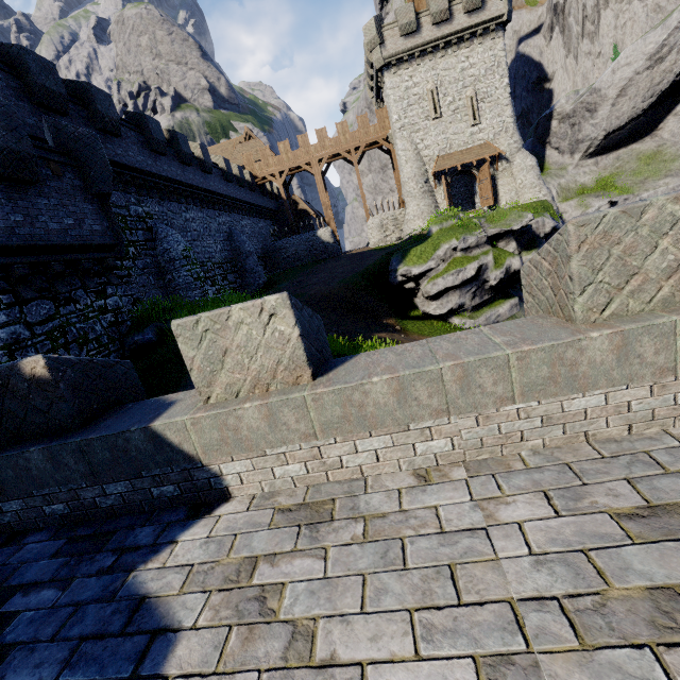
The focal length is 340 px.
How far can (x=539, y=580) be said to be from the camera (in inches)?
85.0

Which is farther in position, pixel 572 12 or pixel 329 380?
pixel 572 12

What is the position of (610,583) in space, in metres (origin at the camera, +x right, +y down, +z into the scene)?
(1.64, 1.48, 2.07)

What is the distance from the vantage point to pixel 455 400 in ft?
10.6

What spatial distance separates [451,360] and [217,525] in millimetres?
2855

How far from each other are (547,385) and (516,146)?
34.1 m

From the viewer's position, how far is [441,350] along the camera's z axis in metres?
3.54

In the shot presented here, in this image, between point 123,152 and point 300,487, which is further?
point 123,152

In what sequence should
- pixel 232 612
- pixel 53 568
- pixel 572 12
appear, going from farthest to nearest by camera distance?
pixel 572 12 → pixel 53 568 → pixel 232 612

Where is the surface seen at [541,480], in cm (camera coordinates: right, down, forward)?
(172, 120, 291)

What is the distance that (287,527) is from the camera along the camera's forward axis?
3.15 m

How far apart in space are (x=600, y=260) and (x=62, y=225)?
12.3 metres

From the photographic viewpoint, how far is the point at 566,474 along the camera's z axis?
2904 millimetres

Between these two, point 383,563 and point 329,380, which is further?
point 329,380

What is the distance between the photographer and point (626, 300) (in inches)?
122

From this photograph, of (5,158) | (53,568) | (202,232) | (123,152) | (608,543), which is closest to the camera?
(608,543)

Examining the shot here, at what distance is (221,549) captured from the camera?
312 centimetres

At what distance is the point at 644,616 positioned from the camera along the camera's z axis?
187 cm

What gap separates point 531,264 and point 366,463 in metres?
2.91

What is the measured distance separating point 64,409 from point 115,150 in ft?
58.1

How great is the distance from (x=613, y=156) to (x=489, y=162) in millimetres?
13361

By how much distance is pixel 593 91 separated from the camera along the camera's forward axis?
3067 centimetres

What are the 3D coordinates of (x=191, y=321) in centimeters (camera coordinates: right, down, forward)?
(-155, -20, 357)
